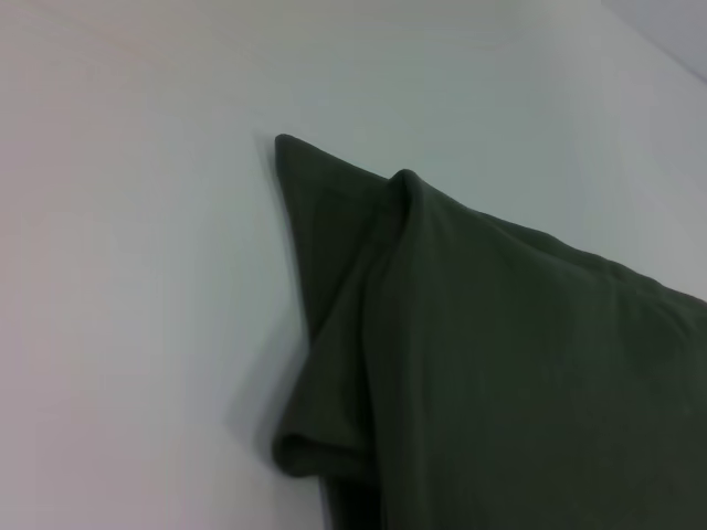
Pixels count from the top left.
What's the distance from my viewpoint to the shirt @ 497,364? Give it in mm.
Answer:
308 mm.
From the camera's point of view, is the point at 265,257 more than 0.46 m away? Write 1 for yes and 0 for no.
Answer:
0
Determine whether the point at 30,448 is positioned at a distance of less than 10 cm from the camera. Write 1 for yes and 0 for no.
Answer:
0
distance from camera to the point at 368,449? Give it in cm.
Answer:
24 cm.
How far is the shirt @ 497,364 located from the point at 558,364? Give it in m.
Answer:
0.05 m.
